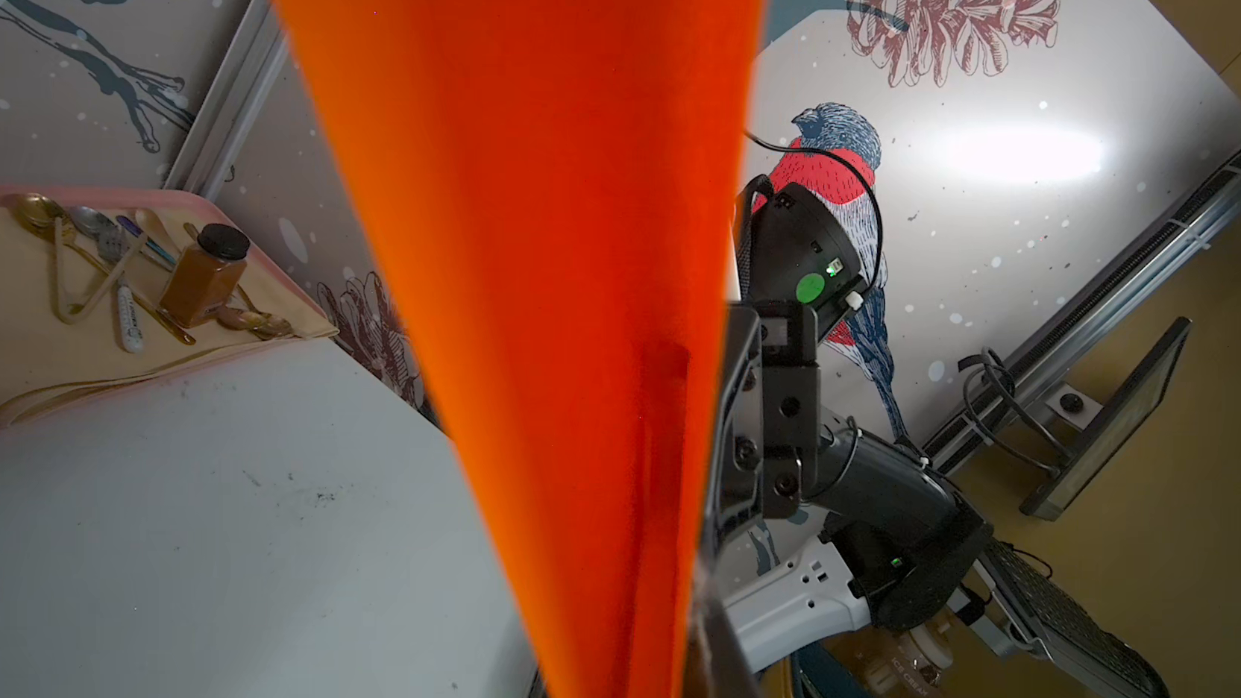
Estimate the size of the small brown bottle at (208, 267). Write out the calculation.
Actual size ≈ 11.5 cm
Edge pixels: (179, 323), (231, 227)
Apparent size = √((231 − 179)² + (323 − 227)²) = 109 px
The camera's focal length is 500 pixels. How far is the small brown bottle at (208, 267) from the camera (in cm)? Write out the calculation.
Distance = focal length × actual size ÷ apparent size = 500 × 11.5 ÷ 109 = 52.8 cm
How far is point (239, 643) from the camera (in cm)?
39.1
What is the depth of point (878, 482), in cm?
33.1
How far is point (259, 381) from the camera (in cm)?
57.5
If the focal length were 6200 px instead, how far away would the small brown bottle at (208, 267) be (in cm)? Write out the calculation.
Distance = focal length × actual size ÷ apparent size = 6200 × 11.5 ÷ 109 = 654.1 cm
